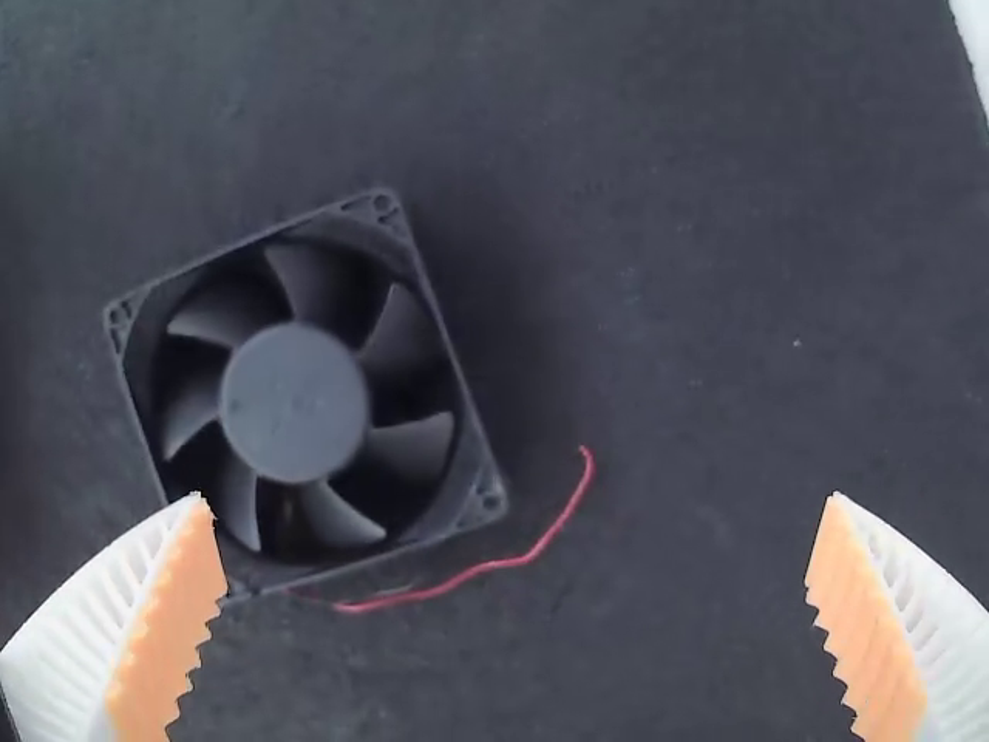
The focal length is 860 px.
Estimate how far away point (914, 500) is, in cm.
25.0
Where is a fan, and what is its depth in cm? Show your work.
Location: (300, 402)
Edge pixels: (242, 241), (360, 567)
Span in pixels = √((360 - 242)² + (567 - 241)²) = 347 px
Real span ≈ 9.5 cm
Depth = focal length · real span / span in pixels = 860 · 9.5 / 347 = 23.5 cm
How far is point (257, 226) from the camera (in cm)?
24.7
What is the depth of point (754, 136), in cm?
24.5
